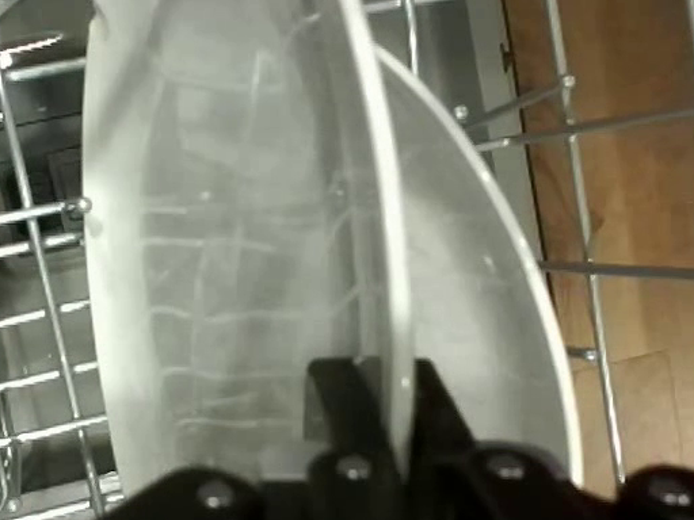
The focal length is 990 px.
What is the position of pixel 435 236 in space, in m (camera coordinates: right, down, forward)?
(0.021, -0.005, 0.246)

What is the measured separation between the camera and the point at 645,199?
44.70 inches

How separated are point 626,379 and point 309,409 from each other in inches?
40.95

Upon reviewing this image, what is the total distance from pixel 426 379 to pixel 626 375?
103.2cm

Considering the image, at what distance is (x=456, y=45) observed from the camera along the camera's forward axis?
81.9 cm

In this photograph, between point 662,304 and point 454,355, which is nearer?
point 454,355

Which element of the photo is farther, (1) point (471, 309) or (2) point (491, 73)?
(2) point (491, 73)

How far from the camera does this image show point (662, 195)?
113.9 cm

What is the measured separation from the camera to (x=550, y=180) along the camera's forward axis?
1094 mm

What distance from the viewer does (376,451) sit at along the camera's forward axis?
0.14 metres

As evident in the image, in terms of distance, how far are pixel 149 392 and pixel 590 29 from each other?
0.93 metres

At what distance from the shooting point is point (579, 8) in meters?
1.11

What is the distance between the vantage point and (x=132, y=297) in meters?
0.28

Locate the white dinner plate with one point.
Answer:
(235, 184)

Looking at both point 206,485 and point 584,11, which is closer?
point 206,485

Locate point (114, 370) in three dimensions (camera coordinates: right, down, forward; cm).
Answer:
(-6.8, 3.2, 28.5)

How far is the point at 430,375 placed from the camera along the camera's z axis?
169 mm

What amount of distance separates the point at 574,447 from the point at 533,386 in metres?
0.02
